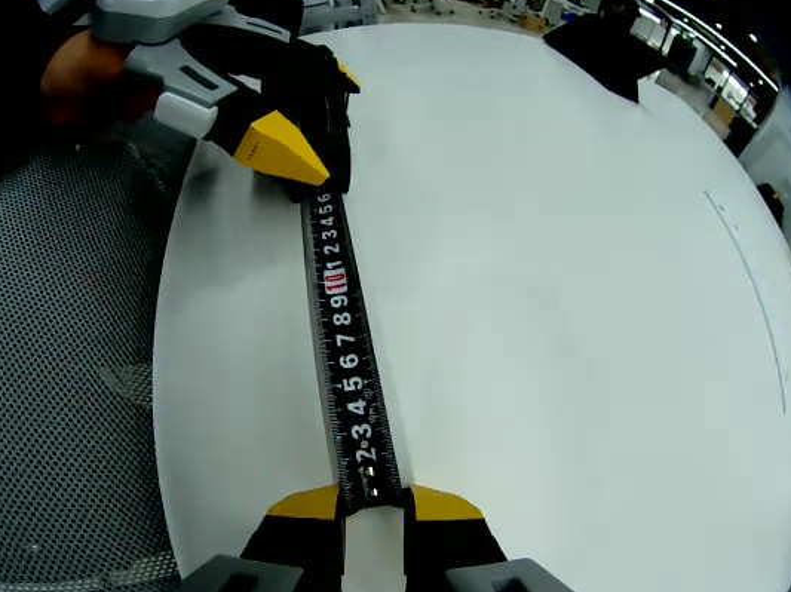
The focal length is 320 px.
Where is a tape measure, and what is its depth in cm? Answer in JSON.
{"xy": [350, 387], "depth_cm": 12.2}
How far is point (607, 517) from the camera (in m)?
0.107
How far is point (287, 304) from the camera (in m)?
0.152
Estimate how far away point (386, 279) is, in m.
0.153
